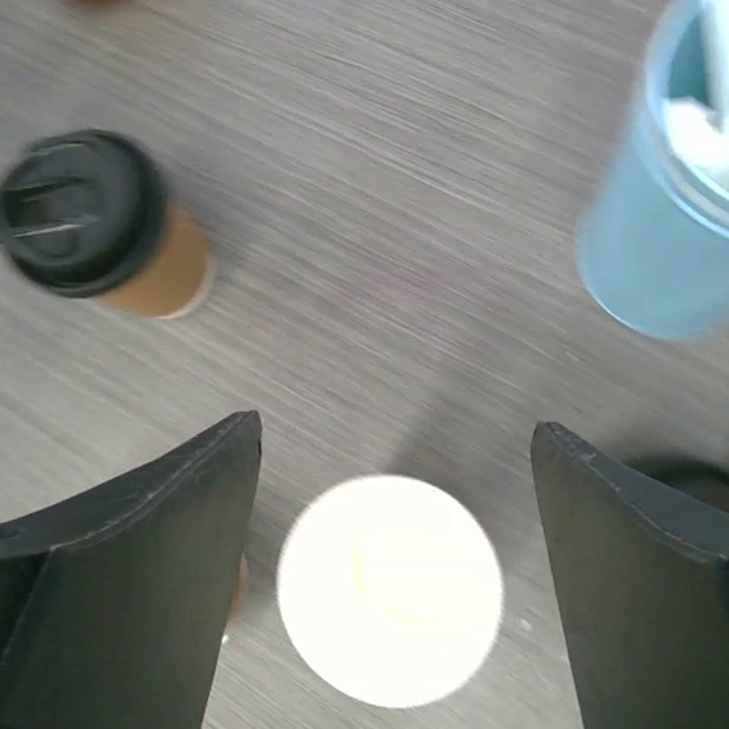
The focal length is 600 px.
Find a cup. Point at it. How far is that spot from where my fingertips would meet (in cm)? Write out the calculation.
Where the fingertips would meet: pixel (393, 435), depth ≈ 14.9 cm
Cup: pixel (87, 219), depth ≈ 28.4 cm
Forward = object depth - fingertip depth = 28.4 - 14.9 = 13.5 cm
Right of the fingertips ≈ -15.0 cm
Down from the fingertips ≈ -8.7 cm
Straight-line distance = sqrt(forward^2 + right^2 + down^2) = sqrt(13.5^2 + (-15.0)^2 + (-8.7)^2) = 22.0 cm
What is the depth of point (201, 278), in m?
0.36
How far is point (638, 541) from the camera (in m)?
0.09
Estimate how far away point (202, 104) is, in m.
0.41
